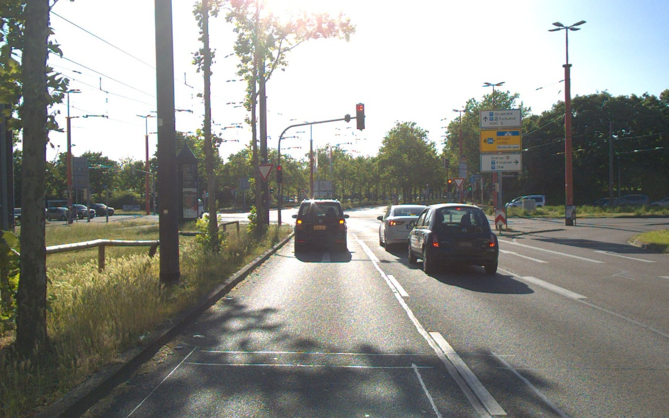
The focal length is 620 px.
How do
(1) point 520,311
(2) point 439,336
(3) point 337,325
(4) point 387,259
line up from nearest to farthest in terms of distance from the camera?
(2) point 439,336 → (3) point 337,325 → (1) point 520,311 → (4) point 387,259

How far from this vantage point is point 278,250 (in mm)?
19987

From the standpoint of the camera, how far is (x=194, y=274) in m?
11.5

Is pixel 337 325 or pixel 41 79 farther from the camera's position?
pixel 337 325

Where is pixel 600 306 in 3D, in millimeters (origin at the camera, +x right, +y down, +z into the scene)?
(4075, 1419, 9593)

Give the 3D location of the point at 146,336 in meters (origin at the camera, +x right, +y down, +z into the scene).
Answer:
(-1.98, 1.28, 6.60)

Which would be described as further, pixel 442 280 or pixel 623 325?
pixel 442 280

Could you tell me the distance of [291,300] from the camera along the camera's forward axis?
9897 mm

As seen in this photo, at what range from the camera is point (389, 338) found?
7.27 m

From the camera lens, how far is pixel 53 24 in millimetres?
5538

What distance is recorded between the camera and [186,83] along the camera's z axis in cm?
2722

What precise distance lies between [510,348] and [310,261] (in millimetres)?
10350

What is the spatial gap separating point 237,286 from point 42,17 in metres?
6.70

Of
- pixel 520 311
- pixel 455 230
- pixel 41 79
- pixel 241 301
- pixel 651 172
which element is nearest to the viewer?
pixel 41 79

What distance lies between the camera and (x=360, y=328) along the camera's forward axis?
778cm

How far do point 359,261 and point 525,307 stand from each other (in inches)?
305

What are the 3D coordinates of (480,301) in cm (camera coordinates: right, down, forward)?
(231, 140, 989)

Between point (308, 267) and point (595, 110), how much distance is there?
7120cm

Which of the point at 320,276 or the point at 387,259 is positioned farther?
the point at 387,259

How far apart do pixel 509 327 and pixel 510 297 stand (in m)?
2.56

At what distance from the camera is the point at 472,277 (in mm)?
13259

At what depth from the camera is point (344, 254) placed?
61.5ft

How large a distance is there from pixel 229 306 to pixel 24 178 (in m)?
4.42
